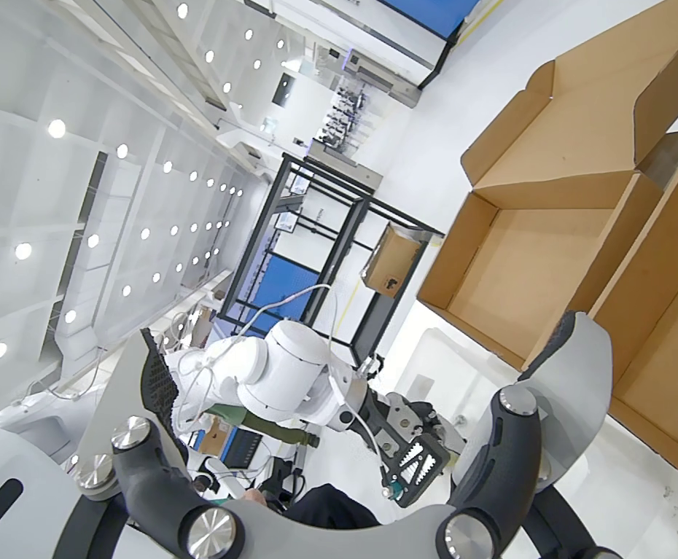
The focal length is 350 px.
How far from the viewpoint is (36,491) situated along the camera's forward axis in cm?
40.6

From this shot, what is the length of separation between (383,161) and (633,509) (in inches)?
191.16

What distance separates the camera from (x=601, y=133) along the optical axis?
0.366 metres

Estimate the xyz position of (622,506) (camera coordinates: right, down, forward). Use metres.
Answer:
(0.228, 0.182, 0.249)

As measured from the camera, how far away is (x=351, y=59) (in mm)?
4348

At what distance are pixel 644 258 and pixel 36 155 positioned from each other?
465.8cm

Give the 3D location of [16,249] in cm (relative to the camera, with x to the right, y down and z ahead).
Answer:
(-327.0, -30.4, 352.2)

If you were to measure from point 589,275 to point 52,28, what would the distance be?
462.1cm

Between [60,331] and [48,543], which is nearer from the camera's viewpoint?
[48,543]

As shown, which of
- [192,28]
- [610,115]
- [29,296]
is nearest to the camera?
[610,115]

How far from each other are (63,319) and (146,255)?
1.448 metres

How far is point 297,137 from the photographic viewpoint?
18.434 feet

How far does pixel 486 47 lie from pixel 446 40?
1.268 m

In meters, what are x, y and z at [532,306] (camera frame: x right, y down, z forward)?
(0.246, 0.035, 0.437)

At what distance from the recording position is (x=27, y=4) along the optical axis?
2.851 metres

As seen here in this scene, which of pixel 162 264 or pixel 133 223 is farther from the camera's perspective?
pixel 162 264

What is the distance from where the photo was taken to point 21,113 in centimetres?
314.1

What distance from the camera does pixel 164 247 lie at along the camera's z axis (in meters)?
5.831

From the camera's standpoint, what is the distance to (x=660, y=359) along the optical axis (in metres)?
0.266

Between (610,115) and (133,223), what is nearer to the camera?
(610,115)

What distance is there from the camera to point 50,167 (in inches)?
141.84

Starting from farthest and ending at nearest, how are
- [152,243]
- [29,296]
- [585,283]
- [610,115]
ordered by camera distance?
[152,243] > [29,296] > [610,115] > [585,283]

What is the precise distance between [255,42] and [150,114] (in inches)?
77.75
